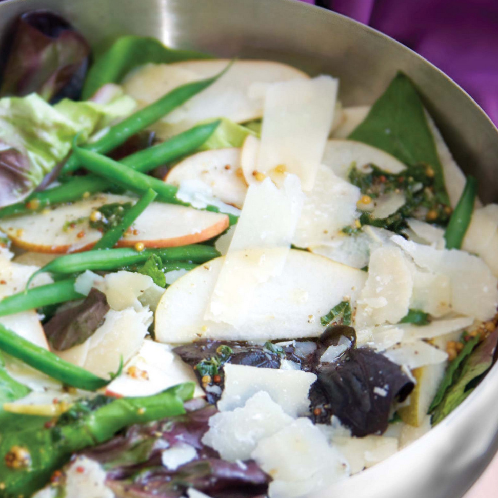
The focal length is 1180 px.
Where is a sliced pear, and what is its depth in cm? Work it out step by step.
Position in the image: (83, 237)
Edges: (0, 228), (227, 222)
Apparent size = √((227 - 0)² + (228 - 222)²) = 227 px
Physical size ≈ 6.0 cm
Depth = focal length · physical size / apparent size = 1180 · 6.0 / 227 = 31.2 cm
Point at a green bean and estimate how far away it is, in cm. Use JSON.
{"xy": [131, 161], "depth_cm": 32.1}
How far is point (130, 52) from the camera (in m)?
0.34
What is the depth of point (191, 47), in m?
0.34
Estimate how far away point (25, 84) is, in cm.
33.0
